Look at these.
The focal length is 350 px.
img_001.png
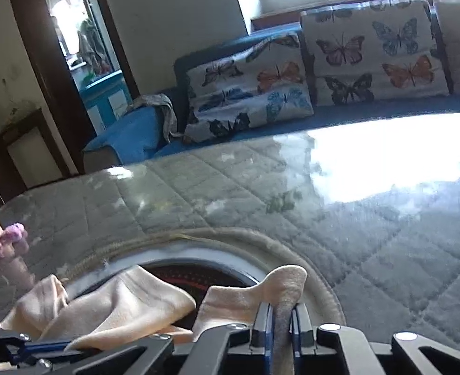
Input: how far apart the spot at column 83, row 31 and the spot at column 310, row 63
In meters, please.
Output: Roughly 3.29 meters.
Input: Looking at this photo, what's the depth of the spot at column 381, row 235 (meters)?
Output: Roughly 0.23 meters.
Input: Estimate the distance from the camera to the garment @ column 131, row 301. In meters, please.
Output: Roughly 0.23 meters.
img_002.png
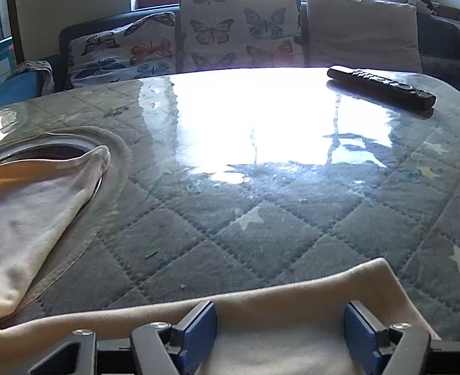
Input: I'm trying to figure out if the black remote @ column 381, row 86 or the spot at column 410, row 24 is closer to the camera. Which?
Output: The black remote @ column 381, row 86.
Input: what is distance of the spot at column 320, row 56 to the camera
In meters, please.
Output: Roughly 1.62 meters.
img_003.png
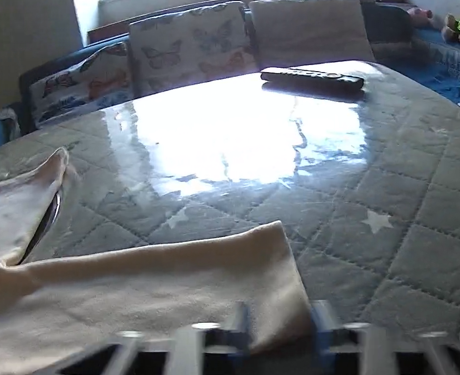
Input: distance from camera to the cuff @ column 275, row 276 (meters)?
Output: Roughly 0.16 meters.
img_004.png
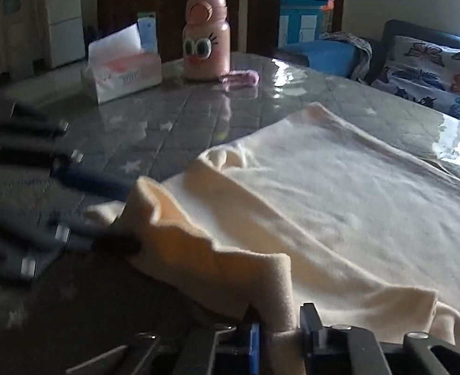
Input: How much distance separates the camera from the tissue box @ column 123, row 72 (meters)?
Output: Roughly 0.53 meters.
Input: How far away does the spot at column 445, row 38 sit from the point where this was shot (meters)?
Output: Roughly 1.45 meters.
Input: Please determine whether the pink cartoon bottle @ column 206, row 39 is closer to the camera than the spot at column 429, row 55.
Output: Yes.
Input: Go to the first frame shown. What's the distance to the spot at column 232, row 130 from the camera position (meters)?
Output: Roughly 1.50 meters.
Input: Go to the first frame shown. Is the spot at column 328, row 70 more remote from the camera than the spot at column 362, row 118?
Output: Yes.
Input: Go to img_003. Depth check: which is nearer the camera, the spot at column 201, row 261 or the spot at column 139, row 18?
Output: The spot at column 201, row 261.
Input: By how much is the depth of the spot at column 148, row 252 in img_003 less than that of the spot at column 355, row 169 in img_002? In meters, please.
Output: 0.06 meters.
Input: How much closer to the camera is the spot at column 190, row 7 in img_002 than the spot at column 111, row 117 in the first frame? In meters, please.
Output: 1.79 meters.
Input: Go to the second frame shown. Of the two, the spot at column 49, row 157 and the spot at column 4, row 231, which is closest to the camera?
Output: The spot at column 4, row 231.
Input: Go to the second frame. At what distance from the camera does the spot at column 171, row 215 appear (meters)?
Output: Roughly 0.24 meters.
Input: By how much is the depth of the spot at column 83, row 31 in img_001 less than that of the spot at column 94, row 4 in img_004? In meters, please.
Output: 0.63 meters.
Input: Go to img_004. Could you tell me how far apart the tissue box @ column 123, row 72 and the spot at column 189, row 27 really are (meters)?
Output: Roughly 0.13 meters.
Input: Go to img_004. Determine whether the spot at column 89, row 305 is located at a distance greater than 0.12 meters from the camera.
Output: Yes.
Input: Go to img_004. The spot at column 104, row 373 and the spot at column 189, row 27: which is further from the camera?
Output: The spot at column 189, row 27.
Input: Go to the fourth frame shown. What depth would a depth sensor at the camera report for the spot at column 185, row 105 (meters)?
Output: Roughly 0.49 meters.
